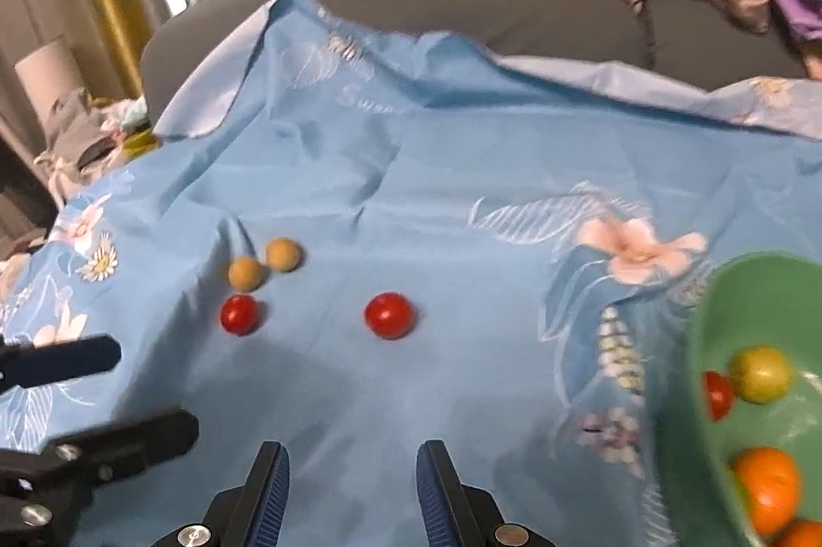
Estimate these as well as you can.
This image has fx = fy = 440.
> Which side of the yellow fruit at pixel (244, 276), left or right from the camera's view, can a gripper come in from sideways with no risk of bumping the red tomato at pixel (388, 314)?
a) left
b) right
a
> To push the yellow fruit at pixel (244, 276) away from the red tomato at pixel (388, 314), which side of the yellow fruit at pixel (244, 276) does my hand go on, left or right, from the camera's view?
a) right
b) left
a
